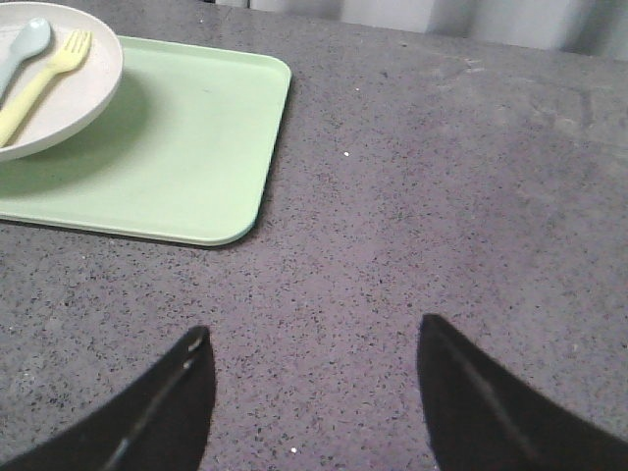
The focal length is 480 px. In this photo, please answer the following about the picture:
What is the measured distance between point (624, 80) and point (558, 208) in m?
0.27

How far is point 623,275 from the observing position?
0.38m

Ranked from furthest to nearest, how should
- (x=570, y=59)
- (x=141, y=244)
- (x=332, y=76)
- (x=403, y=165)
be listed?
(x=570, y=59)
(x=332, y=76)
(x=403, y=165)
(x=141, y=244)

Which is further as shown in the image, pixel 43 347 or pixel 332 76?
pixel 332 76

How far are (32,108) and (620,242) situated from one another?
51.8cm

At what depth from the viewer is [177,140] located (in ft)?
1.44

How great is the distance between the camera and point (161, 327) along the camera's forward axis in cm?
31.5

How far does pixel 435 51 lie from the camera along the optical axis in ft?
1.94

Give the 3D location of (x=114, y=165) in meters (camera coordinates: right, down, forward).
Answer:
(-0.167, -0.050, 0.411)

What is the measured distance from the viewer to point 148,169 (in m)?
0.41

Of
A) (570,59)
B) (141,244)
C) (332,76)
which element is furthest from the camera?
(570,59)

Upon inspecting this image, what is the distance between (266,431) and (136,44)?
1.440ft

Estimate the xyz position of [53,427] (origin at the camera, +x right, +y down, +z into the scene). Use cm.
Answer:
(-14.3, 11.2, 27.0)

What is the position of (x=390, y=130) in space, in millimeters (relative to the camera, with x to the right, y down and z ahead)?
(78, -93, 476)

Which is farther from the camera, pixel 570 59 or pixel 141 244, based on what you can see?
pixel 570 59

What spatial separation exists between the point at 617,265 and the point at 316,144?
26.7cm

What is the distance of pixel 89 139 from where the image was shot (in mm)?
431

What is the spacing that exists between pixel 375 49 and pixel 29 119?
0.38m

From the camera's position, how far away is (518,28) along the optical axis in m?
0.61

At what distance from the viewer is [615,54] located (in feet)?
2.02

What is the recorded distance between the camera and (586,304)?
13.92 inches

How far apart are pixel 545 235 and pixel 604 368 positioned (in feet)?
0.38
